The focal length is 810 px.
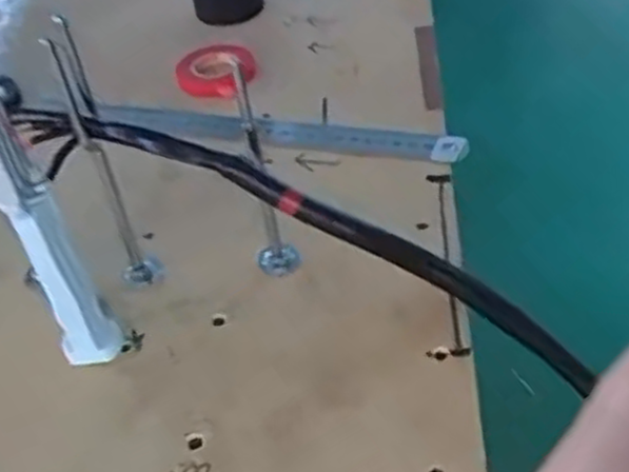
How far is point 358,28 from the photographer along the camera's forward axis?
0.671 meters

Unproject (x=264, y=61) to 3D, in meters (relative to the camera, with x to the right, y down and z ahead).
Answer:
(-0.039, -0.139, 0.645)

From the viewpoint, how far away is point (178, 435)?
15.21 inches

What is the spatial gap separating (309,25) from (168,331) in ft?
1.116

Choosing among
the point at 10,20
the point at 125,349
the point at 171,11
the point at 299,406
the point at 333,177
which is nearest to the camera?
the point at 299,406

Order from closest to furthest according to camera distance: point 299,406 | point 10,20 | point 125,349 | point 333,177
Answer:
point 299,406 → point 125,349 → point 333,177 → point 10,20

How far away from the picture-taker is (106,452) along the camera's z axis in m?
0.385

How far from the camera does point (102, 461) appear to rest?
1.250 ft

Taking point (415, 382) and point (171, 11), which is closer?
point (415, 382)

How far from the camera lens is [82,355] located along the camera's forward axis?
1.391ft

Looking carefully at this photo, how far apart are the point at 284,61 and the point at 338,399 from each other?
1.085ft

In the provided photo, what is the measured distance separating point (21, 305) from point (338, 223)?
202 mm

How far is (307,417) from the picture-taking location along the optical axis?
386 mm

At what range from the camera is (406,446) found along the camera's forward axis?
1.205 feet

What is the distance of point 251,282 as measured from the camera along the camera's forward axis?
461mm

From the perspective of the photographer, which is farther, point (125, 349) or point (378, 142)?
point (378, 142)

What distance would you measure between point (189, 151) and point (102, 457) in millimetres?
152

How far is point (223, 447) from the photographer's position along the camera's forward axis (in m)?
0.379

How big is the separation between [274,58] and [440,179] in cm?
21.0

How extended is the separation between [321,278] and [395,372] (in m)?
0.078

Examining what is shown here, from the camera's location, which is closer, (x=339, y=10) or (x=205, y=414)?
(x=205, y=414)

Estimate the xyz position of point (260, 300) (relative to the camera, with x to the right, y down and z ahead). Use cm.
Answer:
(-3.0, 3.6, 45.0)

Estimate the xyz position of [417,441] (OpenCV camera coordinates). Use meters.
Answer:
(0.047, 0.094, 0.368)
